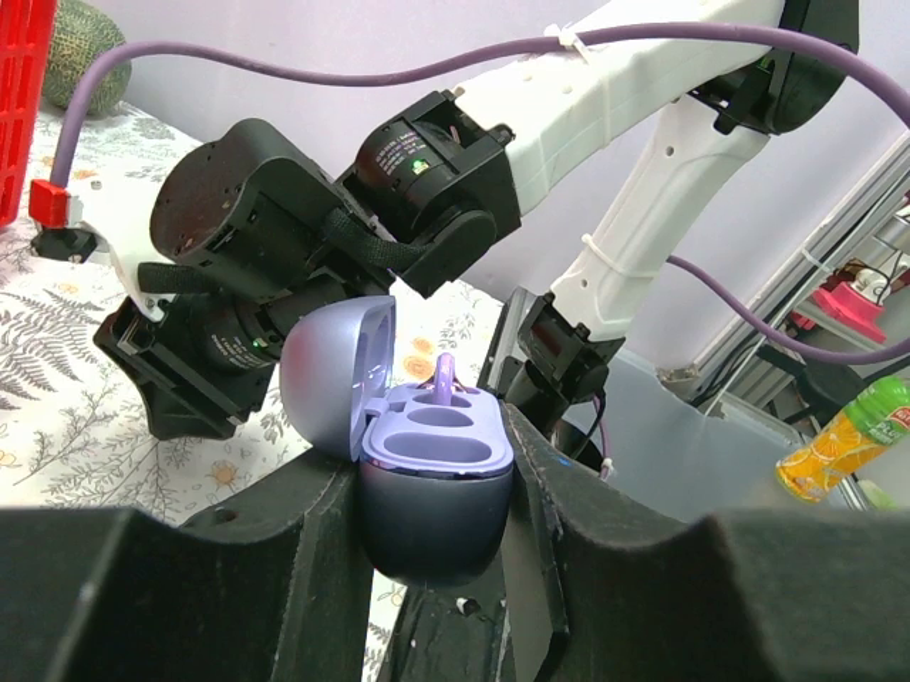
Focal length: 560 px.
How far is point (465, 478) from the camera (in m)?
0.09
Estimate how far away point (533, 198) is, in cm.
30.6
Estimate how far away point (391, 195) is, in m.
0.28
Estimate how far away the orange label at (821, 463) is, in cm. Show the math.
Actual span ~ 11.0 cm
Opposite edges: (789, 490), (859, 433)
Apparent span = sqrt((859 - 789)**2 + (490 - 433)**2) = 90 px
Depth = focal length * actual span / apparent span = 560 * 11.0 / 90 = 68.4 cm
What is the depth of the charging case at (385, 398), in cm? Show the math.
Actual span ~ 5.2 cm
Opposite edges: (331, 305), (486, 569)
Apparent span = sqrt((486 - 331)**2 + (569 - 305)**2) = 306 px
Depth = focal length * actual span / apparent span = 560 * 5.2 / 306 = 9.5 cm
